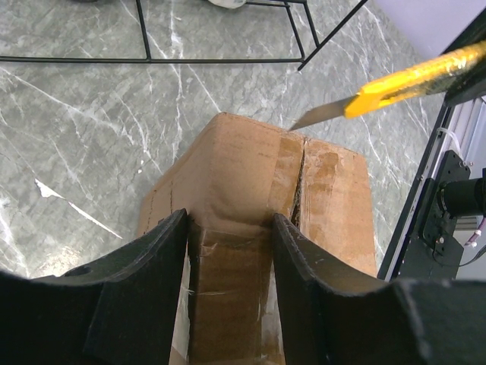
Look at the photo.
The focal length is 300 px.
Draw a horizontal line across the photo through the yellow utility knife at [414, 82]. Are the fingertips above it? No.
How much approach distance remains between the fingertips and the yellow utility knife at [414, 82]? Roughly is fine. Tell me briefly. 5 centimeters in the pointing direction.
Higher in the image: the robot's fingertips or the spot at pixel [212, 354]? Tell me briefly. The robot's fingertips are higher in the image.
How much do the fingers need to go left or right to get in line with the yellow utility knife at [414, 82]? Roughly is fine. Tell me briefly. 9 centimeters to the right, approximately.
